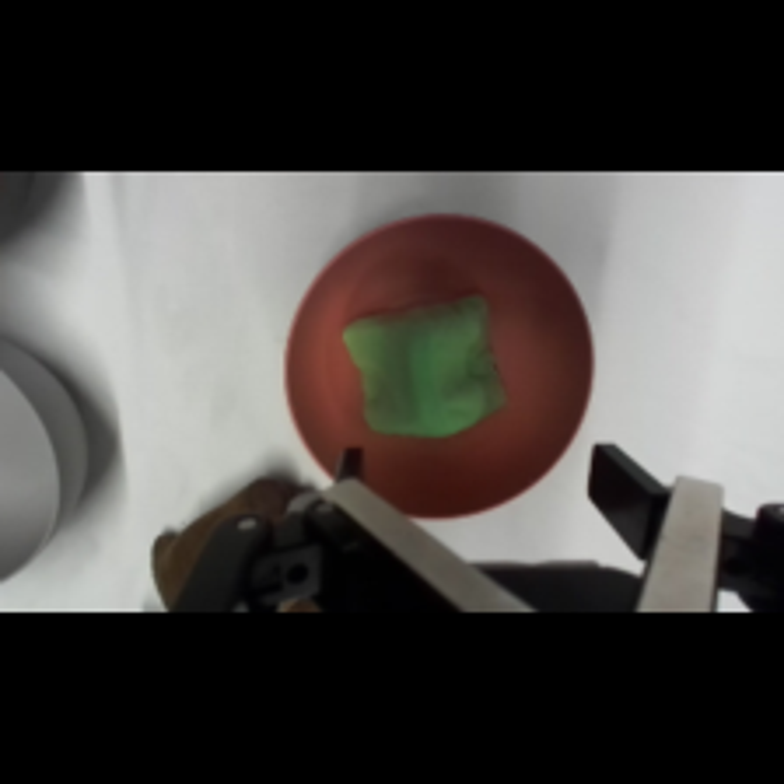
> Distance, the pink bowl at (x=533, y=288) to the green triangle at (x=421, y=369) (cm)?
about 7.9 centimetres
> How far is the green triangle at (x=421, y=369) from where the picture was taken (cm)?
about 24.7 centimetres
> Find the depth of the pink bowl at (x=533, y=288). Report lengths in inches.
about 9.5 inches
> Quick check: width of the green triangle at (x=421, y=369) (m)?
about 0.081 metres
